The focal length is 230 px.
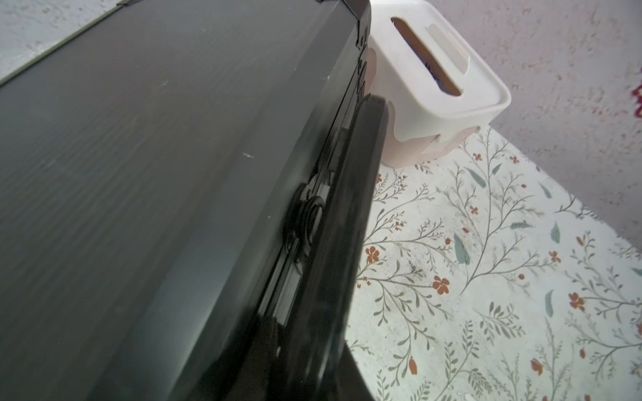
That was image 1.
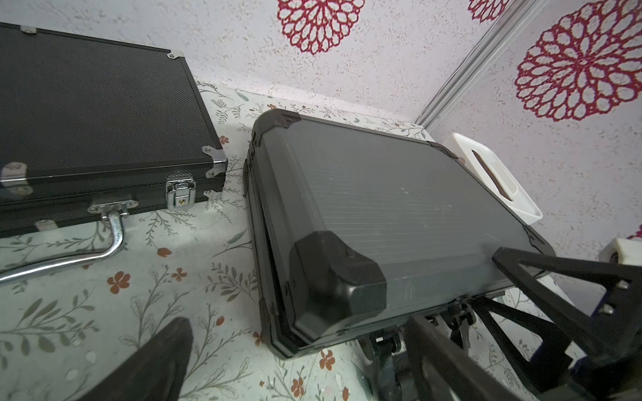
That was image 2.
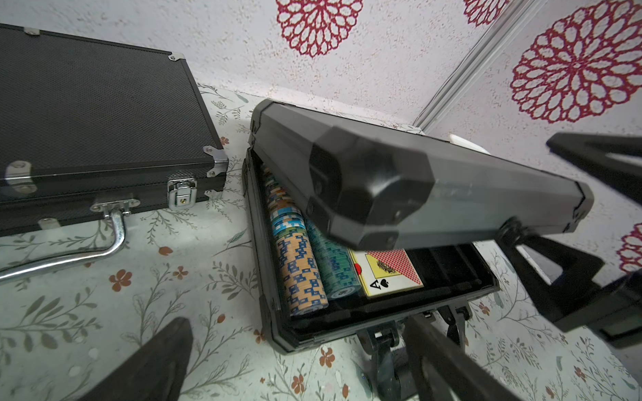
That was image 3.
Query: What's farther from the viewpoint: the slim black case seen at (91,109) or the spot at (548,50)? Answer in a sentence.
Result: Of the slim black case seen at (91,109) and the spot at (548,50), the camera is farther from the spot at (548,50).
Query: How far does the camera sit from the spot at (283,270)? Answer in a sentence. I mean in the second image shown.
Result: The photo places the spot at (283,270) at a depth of 6.2 inches.
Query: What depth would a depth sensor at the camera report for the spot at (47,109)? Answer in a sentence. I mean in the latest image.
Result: The depth of the spot at (47,109) is 7.0 inches.
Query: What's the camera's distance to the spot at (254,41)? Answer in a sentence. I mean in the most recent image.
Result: The depth at the spot at (254,41) is 15.8 inches.
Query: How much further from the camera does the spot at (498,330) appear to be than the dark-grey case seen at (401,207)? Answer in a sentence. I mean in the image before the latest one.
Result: Subtracting the depth of the dark-grey case seen at (401,207) from that of the spot at (498,330) gives 1.8 inches.
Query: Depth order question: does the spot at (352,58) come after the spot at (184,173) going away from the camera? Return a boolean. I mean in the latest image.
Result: true
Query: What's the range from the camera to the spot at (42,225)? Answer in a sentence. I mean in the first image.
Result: The depth of the spot at (42,225) is 2.3 inches.
